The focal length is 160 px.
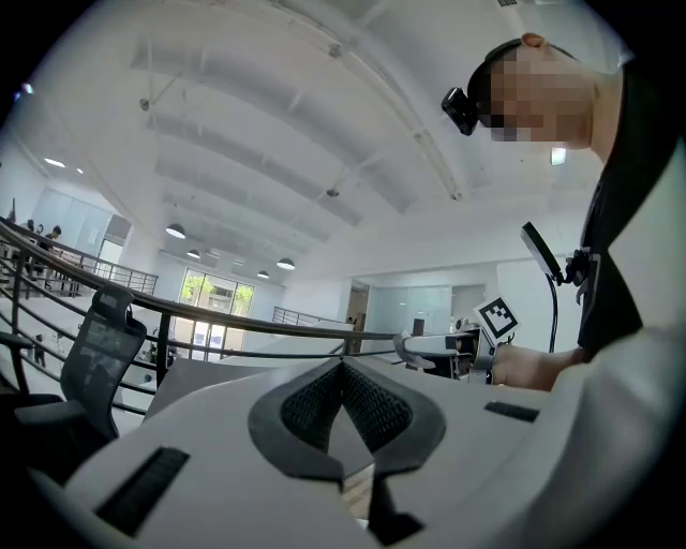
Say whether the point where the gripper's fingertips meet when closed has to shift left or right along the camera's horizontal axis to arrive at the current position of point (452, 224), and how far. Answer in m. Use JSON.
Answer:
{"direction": "right", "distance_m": 2.020}

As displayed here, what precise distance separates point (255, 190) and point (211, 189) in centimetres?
131.4

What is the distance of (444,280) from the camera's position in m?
4.10

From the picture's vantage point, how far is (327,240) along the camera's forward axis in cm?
552.3

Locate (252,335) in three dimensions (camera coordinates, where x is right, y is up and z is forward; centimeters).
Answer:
(-459.3, -294.0, 741.3)

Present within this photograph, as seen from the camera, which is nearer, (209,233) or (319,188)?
(319,188)

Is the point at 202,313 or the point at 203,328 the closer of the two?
the point at 202,313

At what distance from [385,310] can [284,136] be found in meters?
5.49

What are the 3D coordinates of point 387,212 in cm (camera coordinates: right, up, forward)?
(111.8, 161.9, 383.3)

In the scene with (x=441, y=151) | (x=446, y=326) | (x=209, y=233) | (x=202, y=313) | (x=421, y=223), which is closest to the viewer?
(x=202, y=313)

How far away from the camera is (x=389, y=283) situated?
5.34m

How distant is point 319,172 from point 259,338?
7.43m

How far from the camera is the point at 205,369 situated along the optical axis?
61.1 centimetres

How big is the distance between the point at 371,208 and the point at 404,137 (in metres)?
2.03

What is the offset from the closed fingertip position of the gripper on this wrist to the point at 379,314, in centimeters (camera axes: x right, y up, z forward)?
(131.3, -127.4, 550.2)

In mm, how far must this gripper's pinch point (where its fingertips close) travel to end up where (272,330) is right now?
1077

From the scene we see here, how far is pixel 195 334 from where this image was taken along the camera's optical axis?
606.9cm

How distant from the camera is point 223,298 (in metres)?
6.53

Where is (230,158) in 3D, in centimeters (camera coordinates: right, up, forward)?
(-227.7, 243.7, 248.5)

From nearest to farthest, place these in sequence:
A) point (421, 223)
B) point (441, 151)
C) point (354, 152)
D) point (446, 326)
point (441, 151) < point (354, 152) < point (421, 223) < point (446, 326)

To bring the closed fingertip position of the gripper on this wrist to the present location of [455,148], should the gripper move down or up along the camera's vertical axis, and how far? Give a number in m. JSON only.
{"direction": "up", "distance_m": 1.892}

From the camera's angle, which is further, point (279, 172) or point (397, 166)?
point (279, 172)

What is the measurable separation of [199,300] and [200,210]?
4113 millimetres

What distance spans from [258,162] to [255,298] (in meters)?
5.96

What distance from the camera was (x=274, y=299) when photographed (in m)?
7.59

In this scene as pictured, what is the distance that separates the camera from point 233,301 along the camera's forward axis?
6.66m

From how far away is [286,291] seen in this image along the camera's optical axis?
7.46m
